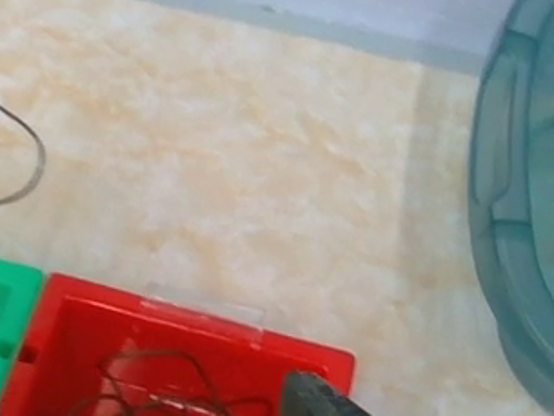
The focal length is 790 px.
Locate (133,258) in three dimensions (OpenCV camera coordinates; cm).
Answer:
(-7.2, 2.5, 38.6)

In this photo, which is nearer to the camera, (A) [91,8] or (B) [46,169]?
(B) [46,169]

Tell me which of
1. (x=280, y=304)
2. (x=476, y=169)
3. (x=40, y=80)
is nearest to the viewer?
(x=476, y=169)

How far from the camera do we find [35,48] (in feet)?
1.47

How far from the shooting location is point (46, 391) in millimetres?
284

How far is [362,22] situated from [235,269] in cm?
18.8

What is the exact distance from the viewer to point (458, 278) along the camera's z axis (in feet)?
1.32

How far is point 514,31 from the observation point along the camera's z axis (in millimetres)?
383

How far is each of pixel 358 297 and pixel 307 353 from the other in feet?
0.35

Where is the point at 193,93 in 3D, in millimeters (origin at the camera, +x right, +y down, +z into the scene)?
(-48, -64, 445)

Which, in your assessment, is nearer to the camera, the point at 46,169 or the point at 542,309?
the point at 542,309

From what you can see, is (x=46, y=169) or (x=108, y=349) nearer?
(x=108, y=349)

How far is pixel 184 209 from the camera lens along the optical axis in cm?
40.4

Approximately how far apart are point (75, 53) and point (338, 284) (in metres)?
0.20

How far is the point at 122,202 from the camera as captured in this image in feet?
1.32

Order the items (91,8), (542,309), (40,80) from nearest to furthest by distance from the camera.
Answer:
(542,309) → (40,80) → (91,8)

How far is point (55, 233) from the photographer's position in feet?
1.27

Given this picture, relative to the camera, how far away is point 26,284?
286 mm

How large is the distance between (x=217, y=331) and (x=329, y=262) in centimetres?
12.3

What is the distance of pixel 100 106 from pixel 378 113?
0.505 feet

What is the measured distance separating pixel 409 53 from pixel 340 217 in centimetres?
12.6

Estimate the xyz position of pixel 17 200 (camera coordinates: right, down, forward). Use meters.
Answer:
(-0.135, -0.004, 0.395)

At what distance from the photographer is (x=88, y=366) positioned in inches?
12.38
